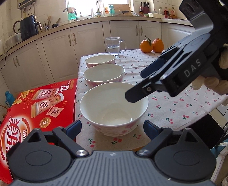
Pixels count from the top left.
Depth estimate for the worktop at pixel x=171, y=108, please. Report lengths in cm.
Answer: 21.1 cm
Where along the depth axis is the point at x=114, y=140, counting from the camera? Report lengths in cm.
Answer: 16.7 cm
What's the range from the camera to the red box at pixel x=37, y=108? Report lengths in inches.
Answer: 11.5 in
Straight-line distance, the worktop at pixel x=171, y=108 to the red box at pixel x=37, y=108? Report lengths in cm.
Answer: 39.4 cm
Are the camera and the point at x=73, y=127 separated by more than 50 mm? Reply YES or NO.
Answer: YES
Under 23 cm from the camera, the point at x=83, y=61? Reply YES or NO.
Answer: NO
